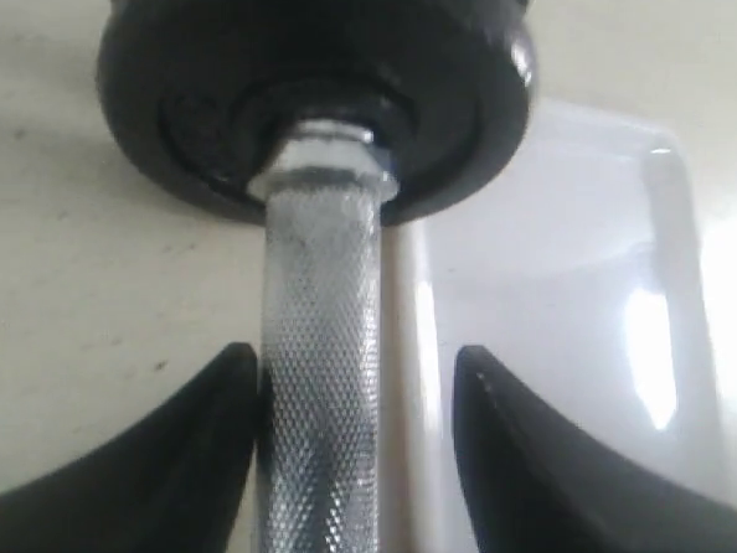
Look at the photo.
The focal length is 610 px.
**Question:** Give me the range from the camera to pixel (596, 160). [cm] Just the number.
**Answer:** 25.0

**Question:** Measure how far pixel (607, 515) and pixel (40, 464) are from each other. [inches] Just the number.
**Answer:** 4.3

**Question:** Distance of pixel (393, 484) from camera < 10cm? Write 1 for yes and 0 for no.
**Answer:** 0

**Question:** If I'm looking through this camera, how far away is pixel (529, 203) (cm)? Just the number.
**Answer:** 22.3

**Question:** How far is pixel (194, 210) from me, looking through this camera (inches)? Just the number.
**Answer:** 5.8

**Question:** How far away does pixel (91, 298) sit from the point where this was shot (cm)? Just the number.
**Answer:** 13.3

